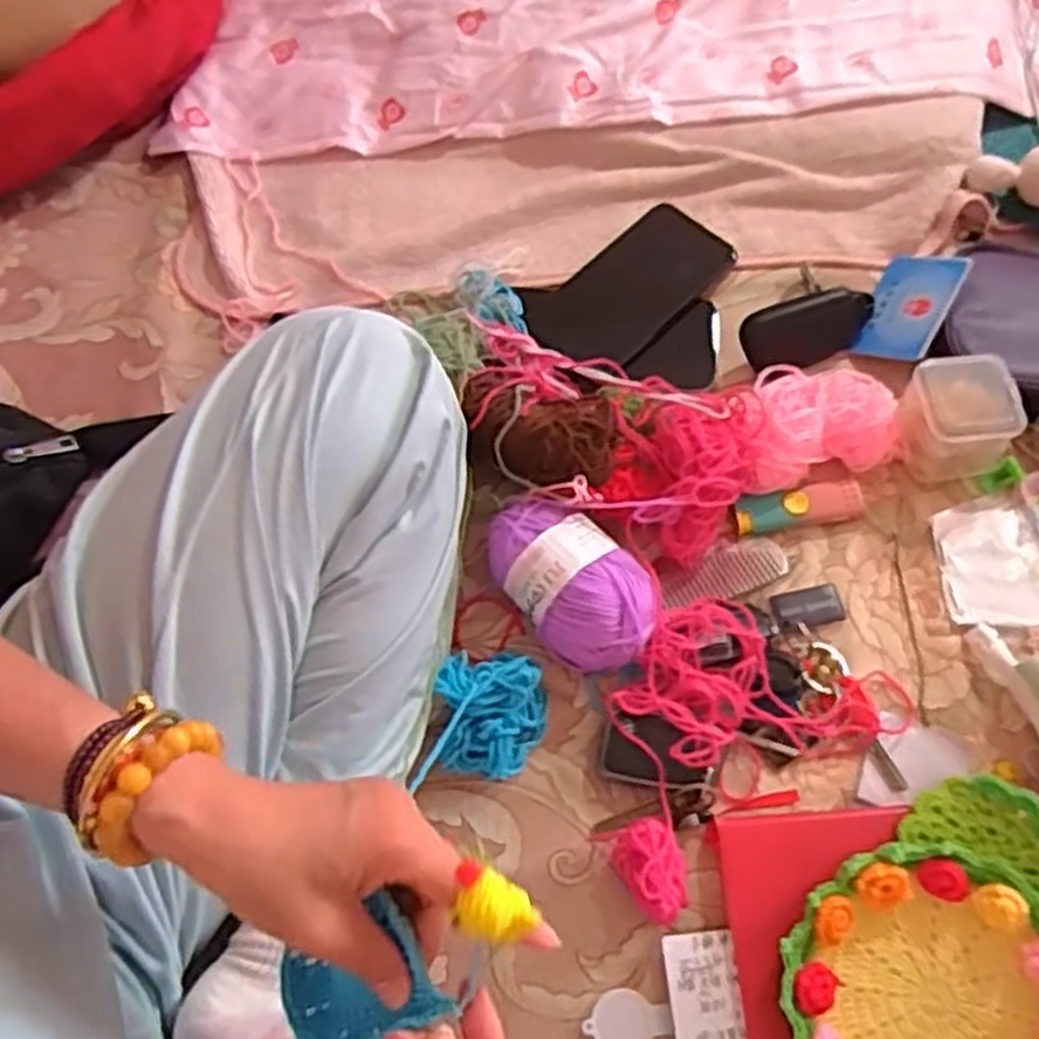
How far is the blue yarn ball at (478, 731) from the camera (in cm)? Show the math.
Edges: (499, 653), (499, 780)
Actual size ≈ 7.2 cm
Size in the image = 780 - 653 = 127 px
Focal length ≈ 900 px
Distance = focal length × actual size / size in the image = 900 × 7.2 / 127 = 51.0 cm
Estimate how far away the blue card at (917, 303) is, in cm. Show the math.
Edges: (850, 352), (970, 262)
Actual size ≈ 10.1 cm
Size in the image = √((970 - 850)² + (352 - 262)²) = 150 px
Distance = focal length × actual size / size in the image = 900 × 10.1 / 150 = 60.6 cm
